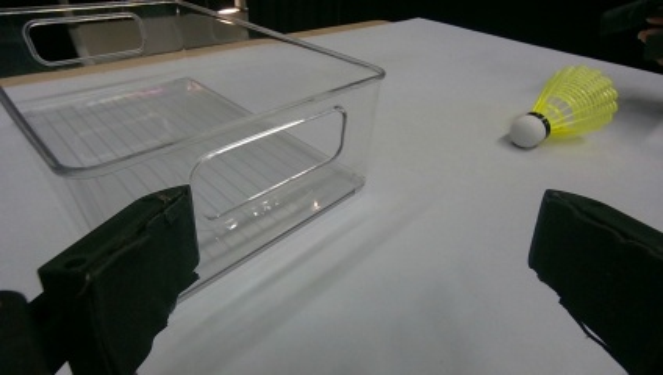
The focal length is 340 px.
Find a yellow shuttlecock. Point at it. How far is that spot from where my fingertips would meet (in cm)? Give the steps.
Where the fingertips would meet: pixel (360, 210), depth: about 11.4 cm
Yellow shuttlecock: pixel (574, 108), depth: about 28.0 cm
Ahead = object depth - fingertip depth = 28.0 - 11.4 = 16.6 cm
Right of the fingertips: about 19.3 cm
Down from the fingertips: about -7.3 cm
Straight-line distance = sqrt(ahead^2 + right^2 + down^2) = sqrt(16.6^2 + 19.3^2 + (-7.3)^2) = 26.5 cm
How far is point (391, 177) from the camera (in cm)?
24.5
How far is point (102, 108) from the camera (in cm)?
29.6
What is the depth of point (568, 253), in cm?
7.7
